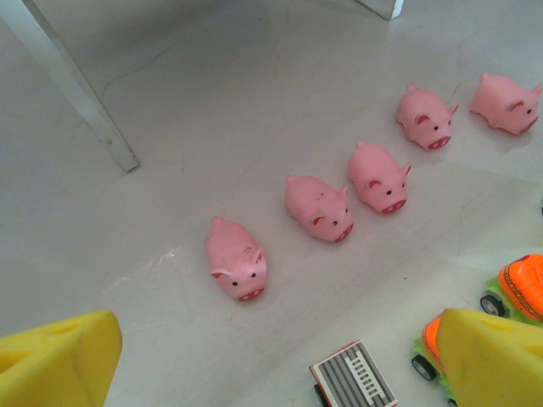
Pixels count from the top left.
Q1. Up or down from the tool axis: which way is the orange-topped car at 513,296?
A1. down

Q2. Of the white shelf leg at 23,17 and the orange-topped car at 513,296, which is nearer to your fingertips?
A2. the orange-topped car

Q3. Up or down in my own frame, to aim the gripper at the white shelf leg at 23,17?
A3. up

